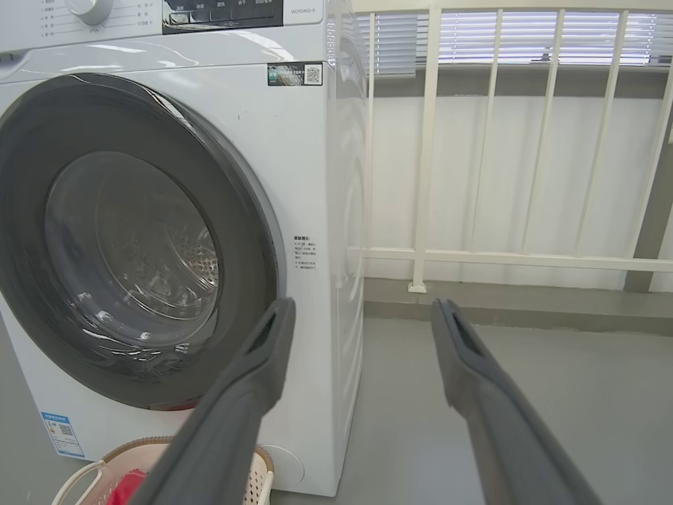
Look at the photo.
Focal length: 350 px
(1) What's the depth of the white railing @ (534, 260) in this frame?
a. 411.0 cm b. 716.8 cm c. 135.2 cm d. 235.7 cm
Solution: c. 135.2 cm
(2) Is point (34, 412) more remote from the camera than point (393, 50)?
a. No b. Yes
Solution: a. No
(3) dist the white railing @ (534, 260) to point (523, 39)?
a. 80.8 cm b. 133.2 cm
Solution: a. 80.8 cm
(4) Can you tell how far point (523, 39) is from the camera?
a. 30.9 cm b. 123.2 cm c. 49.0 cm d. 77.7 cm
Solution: b. 123.2 cm
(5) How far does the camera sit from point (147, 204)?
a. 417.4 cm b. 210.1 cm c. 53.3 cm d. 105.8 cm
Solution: c. 53.3 cm
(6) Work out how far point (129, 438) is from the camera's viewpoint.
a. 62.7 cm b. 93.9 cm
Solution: a. 62.7 cm
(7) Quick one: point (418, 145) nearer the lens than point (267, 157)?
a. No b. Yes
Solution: a. No
